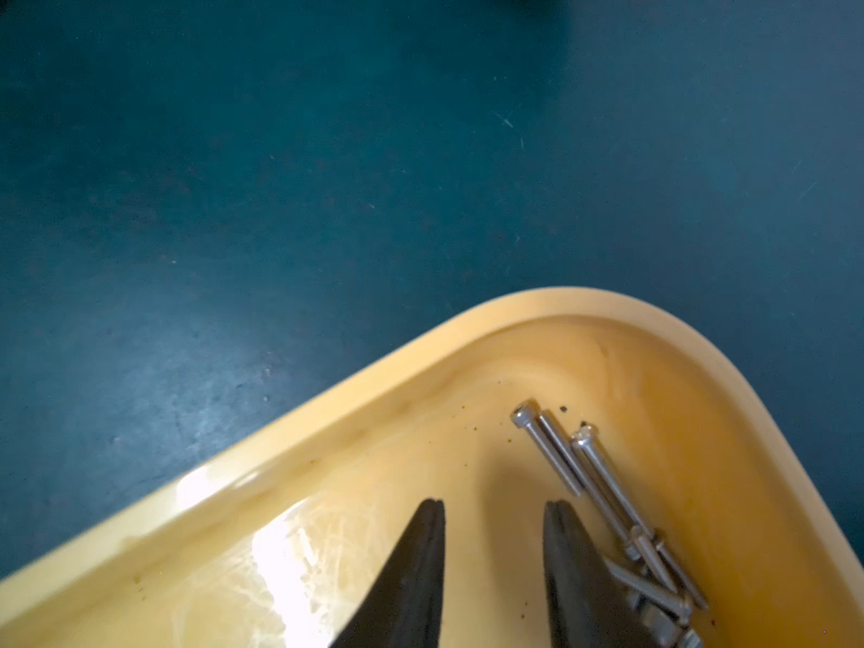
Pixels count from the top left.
Along the approach axis only, how far from the fingertips to the screws at <602, 467>?
Options: 2 cm | 4 cm
4 cm

The screws at <602, 467> is to the right of the end effector, true?
Options: No | Yes
Yes

